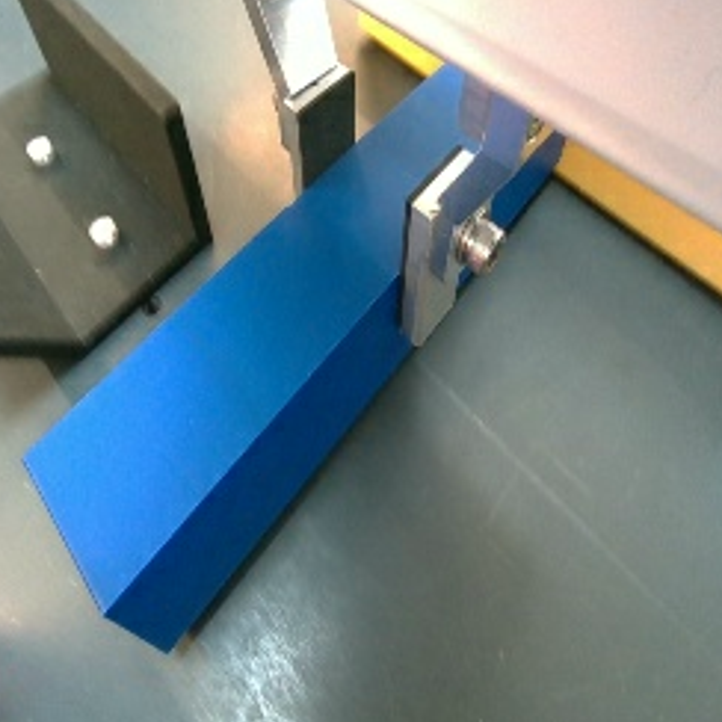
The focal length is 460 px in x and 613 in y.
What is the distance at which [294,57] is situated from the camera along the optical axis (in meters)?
0.126

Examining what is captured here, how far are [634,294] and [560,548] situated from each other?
3.42 inches

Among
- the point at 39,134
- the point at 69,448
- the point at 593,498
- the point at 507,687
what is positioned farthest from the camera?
the point at 39,134

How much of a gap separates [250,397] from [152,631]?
4.5cm

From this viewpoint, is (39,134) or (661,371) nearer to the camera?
(661,371)

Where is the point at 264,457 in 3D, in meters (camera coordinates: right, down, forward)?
(-0.023, 0.017, 0.108)

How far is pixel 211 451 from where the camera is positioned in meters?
0.099

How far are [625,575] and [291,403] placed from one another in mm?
108

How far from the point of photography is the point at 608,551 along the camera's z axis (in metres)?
0.142

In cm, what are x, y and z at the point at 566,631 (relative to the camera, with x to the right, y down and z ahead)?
(5.9, 5.8, 13.2)

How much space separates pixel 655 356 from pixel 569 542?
0.221 feet

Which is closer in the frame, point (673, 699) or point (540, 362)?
point (673, 699)

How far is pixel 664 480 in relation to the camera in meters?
0.151

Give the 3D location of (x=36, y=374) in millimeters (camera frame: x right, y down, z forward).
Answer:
(-114, 4, 158)

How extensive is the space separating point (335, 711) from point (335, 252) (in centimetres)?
9.2

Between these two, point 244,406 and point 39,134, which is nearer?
point 244,406

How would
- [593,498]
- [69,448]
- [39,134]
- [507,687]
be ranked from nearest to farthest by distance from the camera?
[69,448] < [507,687] < [593,498] < [39,134]

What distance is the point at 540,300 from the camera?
0.179m

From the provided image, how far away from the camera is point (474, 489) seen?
0.148 meters

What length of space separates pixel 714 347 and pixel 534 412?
0.074m

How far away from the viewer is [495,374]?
0.165 metres

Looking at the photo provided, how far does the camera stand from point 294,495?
0.133m

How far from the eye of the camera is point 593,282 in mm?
183
